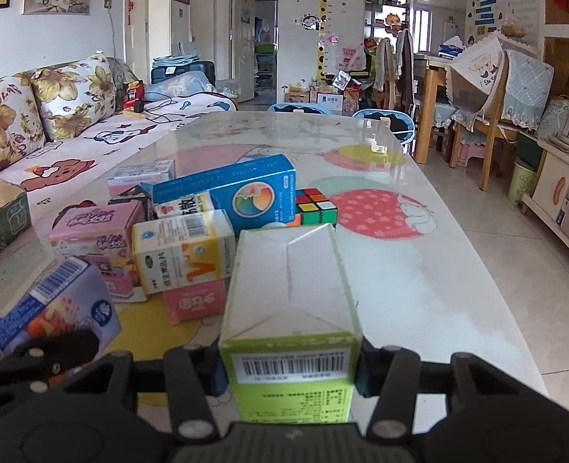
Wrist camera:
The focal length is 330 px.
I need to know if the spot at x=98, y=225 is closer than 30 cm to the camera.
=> yes
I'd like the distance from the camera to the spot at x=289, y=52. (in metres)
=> 3.598 m
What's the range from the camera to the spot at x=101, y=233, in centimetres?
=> 19.3 cm
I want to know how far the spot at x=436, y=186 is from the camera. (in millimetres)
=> 1622 mm
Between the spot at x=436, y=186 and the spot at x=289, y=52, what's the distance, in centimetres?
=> 287.5 cm
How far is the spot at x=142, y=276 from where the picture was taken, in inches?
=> 6.9 in
